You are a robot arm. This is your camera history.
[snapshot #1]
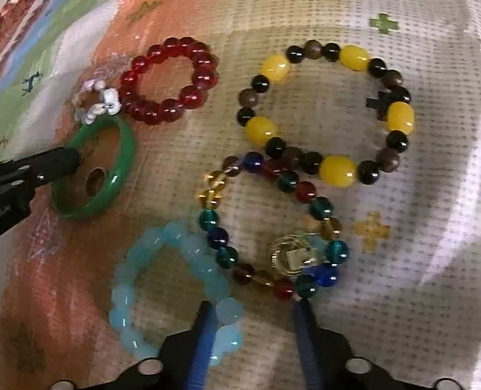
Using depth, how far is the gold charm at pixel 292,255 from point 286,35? 12 cm
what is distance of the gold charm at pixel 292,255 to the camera 12 cm
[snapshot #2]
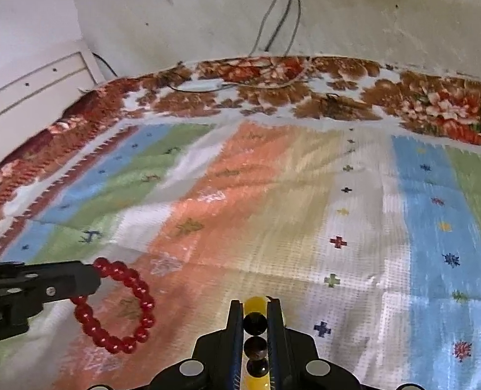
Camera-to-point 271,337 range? 9 cm
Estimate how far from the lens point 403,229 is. 33 cm
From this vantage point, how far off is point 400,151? 51 cm
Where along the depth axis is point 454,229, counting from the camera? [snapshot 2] 32 cm
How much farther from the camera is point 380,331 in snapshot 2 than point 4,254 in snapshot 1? 5 cm
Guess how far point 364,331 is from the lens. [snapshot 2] 23 cm
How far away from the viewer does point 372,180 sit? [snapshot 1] 11 cm
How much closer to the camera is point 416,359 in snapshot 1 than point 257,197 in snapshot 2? 34 cm
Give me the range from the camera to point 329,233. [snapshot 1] 11 cm
